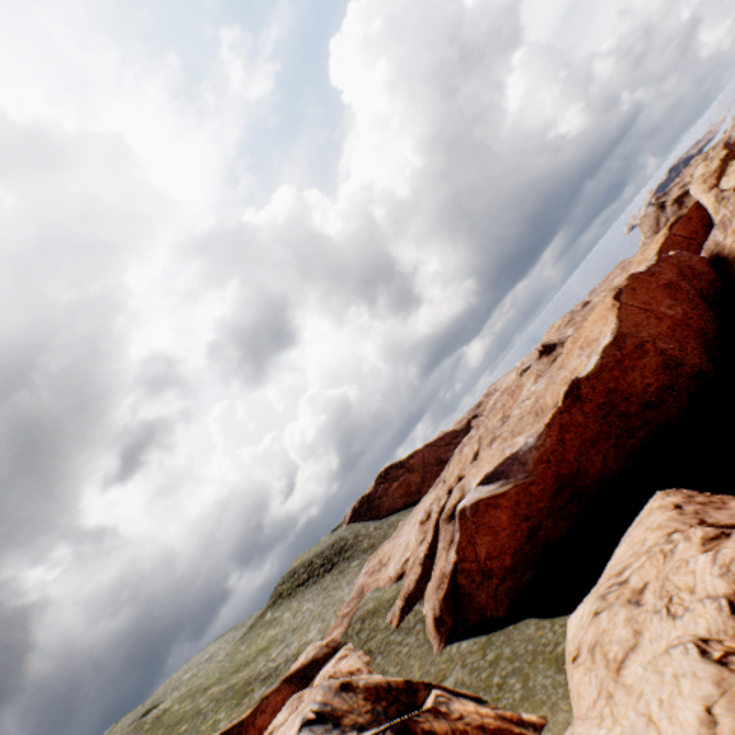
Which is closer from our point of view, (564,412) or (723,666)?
(723,666)

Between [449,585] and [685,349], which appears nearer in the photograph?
[449,585]

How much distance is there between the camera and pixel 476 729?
59.1ft

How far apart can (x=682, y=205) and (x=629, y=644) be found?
75.0 meters

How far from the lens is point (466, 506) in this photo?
98.8 ft

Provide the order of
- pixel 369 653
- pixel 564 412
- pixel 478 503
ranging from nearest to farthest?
pixel 478 503
pixel 564 412
pixel 369 653

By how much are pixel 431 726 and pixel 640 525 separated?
40.8 ft

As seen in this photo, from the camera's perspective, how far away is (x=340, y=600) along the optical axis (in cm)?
5216

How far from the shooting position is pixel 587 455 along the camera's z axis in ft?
108

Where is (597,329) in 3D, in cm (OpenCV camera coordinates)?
(1686, -295, 3728)

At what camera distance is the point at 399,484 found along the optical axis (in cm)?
7754

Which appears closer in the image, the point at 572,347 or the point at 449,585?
the point at 449,585

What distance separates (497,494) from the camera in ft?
99.3

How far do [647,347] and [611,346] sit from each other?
271 centimetres

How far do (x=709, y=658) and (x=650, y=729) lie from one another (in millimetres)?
2298

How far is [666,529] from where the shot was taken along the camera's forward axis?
20.0 meters

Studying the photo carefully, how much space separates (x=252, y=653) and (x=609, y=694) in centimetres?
4845

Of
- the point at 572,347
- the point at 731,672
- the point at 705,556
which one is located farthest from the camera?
the point at 572,347

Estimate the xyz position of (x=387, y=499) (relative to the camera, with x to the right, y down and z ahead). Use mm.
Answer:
(2670, 19949, 76670)

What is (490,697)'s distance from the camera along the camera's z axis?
23.6 meters

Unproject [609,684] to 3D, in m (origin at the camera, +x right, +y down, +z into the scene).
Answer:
(6.98, 9.16, 15.57)

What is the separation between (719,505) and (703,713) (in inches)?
502

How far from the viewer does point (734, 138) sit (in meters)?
65.3
